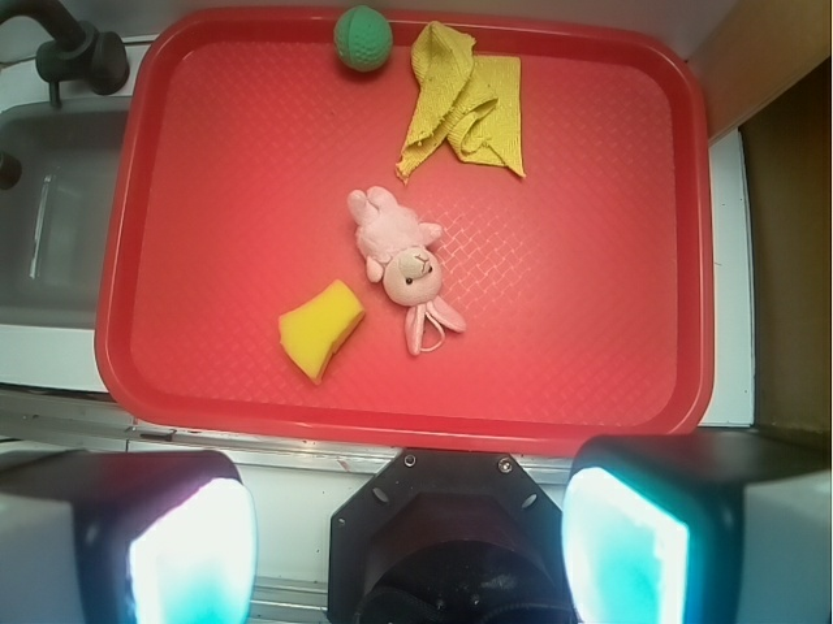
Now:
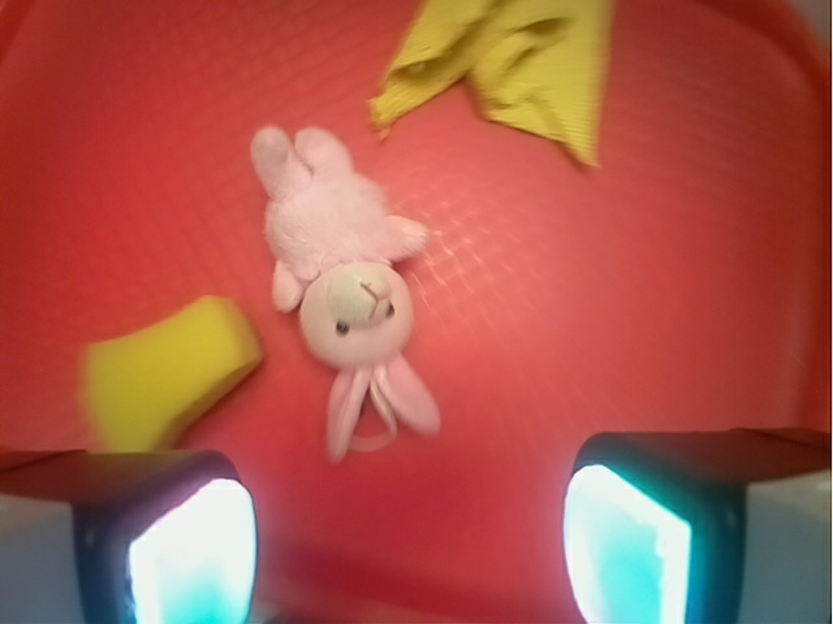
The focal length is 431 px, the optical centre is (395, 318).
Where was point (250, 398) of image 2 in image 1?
[361, 336]
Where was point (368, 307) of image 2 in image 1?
[421, 266]
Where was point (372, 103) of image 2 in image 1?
[397, 166]
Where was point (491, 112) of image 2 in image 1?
[462, 157]
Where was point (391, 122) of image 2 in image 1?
[409, 174]
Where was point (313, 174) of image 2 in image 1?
[378, 210]
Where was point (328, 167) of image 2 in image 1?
[386, 204]
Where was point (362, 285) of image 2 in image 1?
[415, 256]
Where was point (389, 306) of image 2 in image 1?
[430, 266]
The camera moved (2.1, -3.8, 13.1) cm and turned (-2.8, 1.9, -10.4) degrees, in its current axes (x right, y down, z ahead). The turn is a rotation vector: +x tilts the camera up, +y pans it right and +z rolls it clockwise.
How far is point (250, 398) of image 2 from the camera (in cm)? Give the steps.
Same point in image 1: (361, 336)
Lens distortion: small
Without the rotation = (361, 336) rotated by (2.8, -1.9, 10.4) degrees = (346, 307)
Shift in x = 346 - 250 = 96 px
Pixels from centre = 346 - 395 = -49 px
Depth = (focal length * move right - pixels from centre * move ahead) / shift = (431 * 2.1 - (-49) * 13.1) / 96 = (905.1 - (-641.9)) / 96 = 1547 / 96 = 16.1 cm
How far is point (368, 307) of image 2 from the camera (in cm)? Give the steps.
Same point in image 1: (421, 266)
Lens distortion: small
Without the rotation = (421, 266) rotated by (2.8, -1.9, 10.4) degrees = (418, 249)
Shift in y = 249 - 307 = -58 px
Pixels from centre = 249 - 318 = -69 px
Depth = (focal length * move down - pixels from centre * move ahead) / shift = (431 * (-3.8) - (-69) * 13.1) / (-58) = (-1637.8 - (-903.9)) / (-58) = -733.9 / (-58) = 12.7 cm
